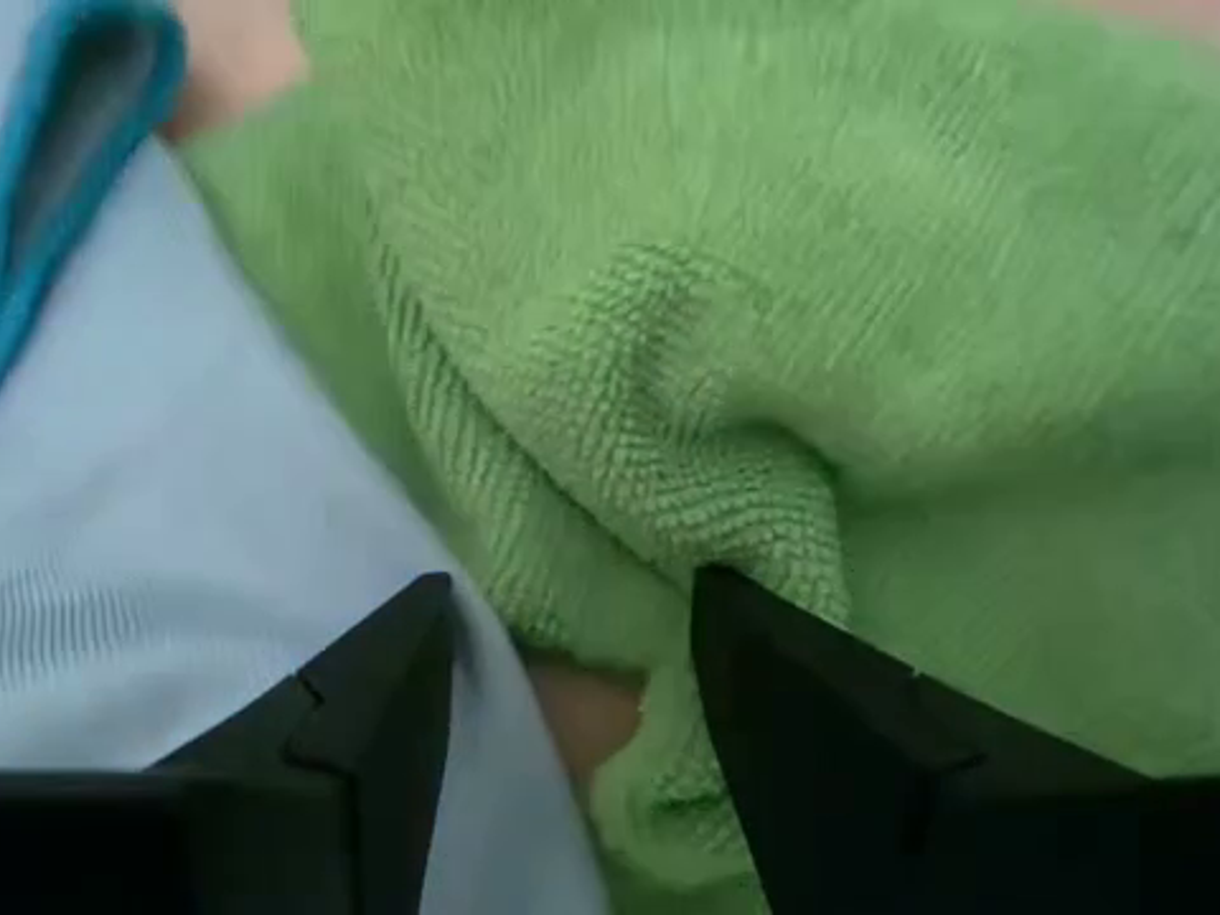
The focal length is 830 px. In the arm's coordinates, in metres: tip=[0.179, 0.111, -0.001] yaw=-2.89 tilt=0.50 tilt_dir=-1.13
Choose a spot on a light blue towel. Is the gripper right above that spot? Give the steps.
Light blue towel: pixel (146, 524)
Going straight down, the gripper lands at: (570, 600)
Offset right in the picture: about -0.063 m
Offset up in the picture: about 0.010 m
Picture right, in the arm's axes = (cos(yaw), sin(yaw)) = (cos(-2.89), sin(-2.89)) = (-0.969, -0.249)
Picture up, in the arm's axes = (-sin(yaw), cos(yaw)) = (0.249, -0.969)
Move = offset right * picture right + offset up * picture up = -0.063 * (-0.969, -0.249) + 0.010 * (0.249, -0.969) = (0.064, 0.006) m
Goal = tip + move = (0.179, 0.111) + (0.064, 0.006) = (0.243, 0.117) m
Length of the move = sqrt(0.064^2 + 0.006^2) = 0.064 m
Lined up (within 0.02 m)? 0.064 >= 0.02, so no
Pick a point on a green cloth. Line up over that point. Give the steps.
Green cloth: pixel (784, 288)
Going straight down, the gripper lands at: (570, 600)
Offset right in the picture: about 0.027 m
Offset up in the picture: about 0.038 m
Picture right, in the arm's axes = (cos(yaw), sin(yaw)) = (cos(-2.89), sin(-2.89)) = (-0.969, -0.249)
Picture up, in the arm's axes = (-sin(yaw), cos(yaw)) = (0.249, -0.969)
Move = offset right * picture right + offset up * picture up = 0.027 * (-0.969, -0.249) + 0.038 * (0.249, -0.969) = (-0.017, -0.044) m
Goal = tip + move = (0.179, 0.111) + (-0.017, -0.044) = (0.162, 0.067) m
Length of the move = sqrt((-0.017)^2 + (-0.044)^2) = 0.047 m
Already lined up (within 0.02 m)? 0.047 >= 0.02, so no
